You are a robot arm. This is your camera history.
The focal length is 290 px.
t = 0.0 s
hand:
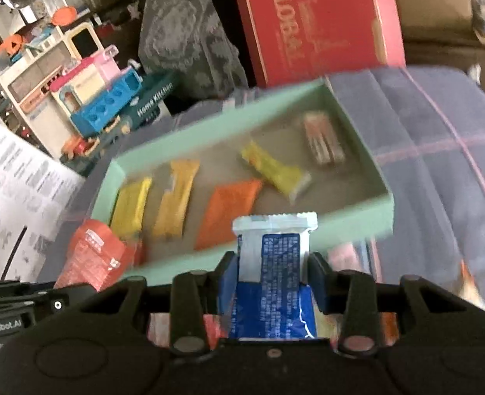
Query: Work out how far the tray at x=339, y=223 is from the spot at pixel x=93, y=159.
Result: 77.5 cm
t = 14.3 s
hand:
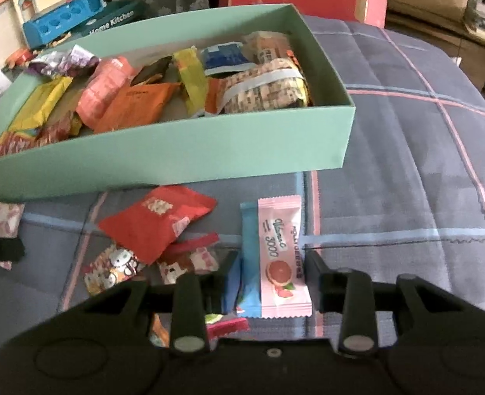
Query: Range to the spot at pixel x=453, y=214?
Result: 17.4 cm
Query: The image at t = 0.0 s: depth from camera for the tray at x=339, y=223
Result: 24.6 cm
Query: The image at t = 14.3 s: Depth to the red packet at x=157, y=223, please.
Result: 17.0 cm
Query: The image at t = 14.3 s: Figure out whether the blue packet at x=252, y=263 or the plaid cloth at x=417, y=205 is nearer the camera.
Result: The blue packet
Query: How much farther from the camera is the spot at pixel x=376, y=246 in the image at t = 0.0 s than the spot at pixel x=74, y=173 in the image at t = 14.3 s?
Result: 6.7 cm
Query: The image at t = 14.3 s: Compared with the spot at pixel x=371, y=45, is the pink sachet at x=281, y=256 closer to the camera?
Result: Yes
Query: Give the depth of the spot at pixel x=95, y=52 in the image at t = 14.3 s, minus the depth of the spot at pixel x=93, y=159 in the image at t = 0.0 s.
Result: -45.0 cm
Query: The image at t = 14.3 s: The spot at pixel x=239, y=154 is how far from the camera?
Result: 19.6 cm
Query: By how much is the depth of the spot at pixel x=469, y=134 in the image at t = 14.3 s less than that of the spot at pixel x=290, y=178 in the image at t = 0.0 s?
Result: 11.6 cm
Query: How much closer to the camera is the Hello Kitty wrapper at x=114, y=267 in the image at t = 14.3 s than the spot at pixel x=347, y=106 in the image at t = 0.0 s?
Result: 25.4 cm
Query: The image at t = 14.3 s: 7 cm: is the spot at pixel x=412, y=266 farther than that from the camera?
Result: Yes
